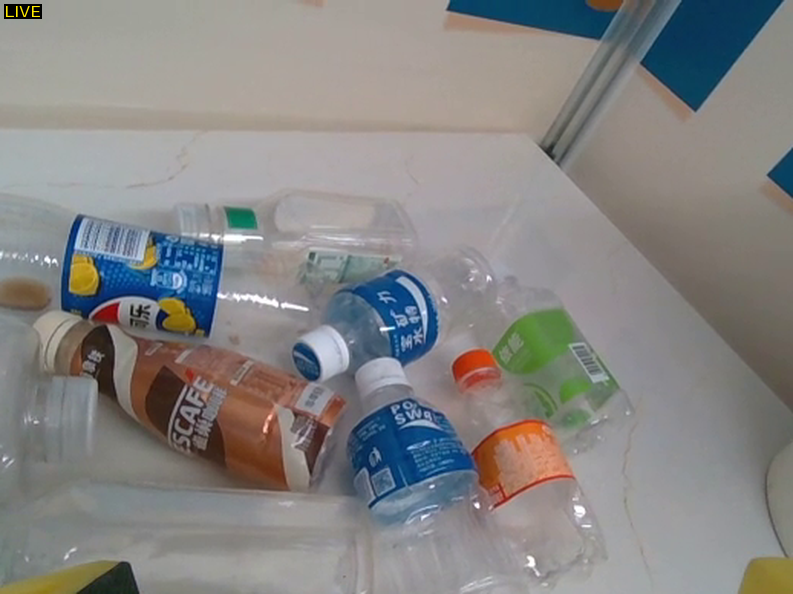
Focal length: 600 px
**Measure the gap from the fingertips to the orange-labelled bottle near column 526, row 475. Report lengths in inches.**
approximately 10.0 inches

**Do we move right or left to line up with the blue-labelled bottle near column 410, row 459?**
left

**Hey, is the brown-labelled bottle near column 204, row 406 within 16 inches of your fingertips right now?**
yes

